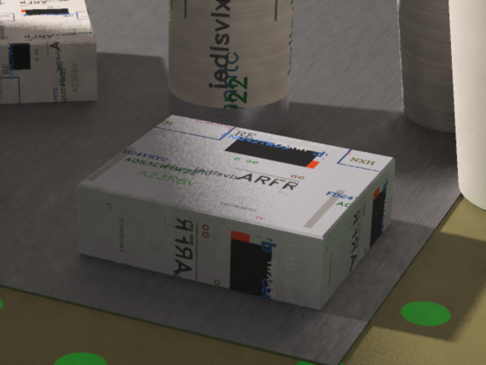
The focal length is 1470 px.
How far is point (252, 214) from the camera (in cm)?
50.0
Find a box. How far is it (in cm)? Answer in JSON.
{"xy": [238, 209], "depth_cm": 50.3}
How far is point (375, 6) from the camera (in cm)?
80.9
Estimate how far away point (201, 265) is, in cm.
50.9
